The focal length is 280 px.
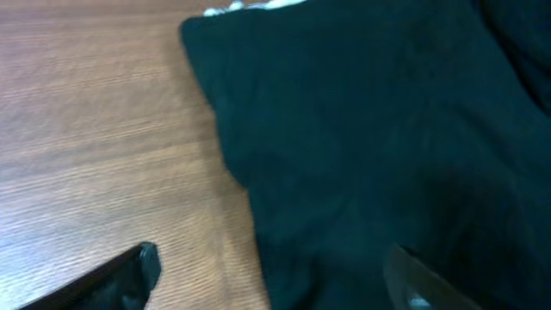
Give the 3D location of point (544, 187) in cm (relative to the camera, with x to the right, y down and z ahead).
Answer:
(19.5, 2.4, 19.9)

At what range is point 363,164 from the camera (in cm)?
19.0

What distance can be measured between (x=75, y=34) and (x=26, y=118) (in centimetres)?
7.5

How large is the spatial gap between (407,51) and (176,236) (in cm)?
22.6

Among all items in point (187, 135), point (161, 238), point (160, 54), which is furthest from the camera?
point (160, 54)

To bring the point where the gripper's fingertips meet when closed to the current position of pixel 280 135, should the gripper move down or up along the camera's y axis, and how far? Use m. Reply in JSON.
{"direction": "up", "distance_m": 0.047}

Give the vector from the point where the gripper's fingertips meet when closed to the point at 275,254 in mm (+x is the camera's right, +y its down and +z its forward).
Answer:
(1, 23, 66)

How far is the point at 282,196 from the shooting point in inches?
6.76

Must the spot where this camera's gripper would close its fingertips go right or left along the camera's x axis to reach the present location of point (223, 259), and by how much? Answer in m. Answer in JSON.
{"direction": "left", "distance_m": 0.028}

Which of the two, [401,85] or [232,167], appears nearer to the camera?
[232,167]

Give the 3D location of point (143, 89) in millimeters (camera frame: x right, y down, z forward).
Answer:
(-92, -46, 198)

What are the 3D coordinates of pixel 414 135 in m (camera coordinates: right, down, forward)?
(0.103, -0.013, 0.203)

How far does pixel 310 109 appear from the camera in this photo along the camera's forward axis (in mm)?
195

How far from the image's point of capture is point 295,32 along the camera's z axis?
0.706 feet

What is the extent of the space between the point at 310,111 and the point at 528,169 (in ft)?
0.54

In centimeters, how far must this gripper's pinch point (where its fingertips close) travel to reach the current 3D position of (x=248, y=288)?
7.6

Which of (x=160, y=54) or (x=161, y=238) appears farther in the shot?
(x=160, y=54)

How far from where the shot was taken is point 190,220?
6.57 inches

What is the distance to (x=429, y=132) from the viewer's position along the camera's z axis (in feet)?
0.67

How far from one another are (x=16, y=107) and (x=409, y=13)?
310 mm

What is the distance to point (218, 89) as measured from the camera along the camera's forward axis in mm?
189

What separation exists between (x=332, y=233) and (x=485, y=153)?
0.13 metres

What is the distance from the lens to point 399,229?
6.91 inches

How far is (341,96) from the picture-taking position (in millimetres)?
205

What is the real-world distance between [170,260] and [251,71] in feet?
0.43

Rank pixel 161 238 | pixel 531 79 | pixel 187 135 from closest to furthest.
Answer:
pixel 161 238
pixel 187 135
pixel 531 79

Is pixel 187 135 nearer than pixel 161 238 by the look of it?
No
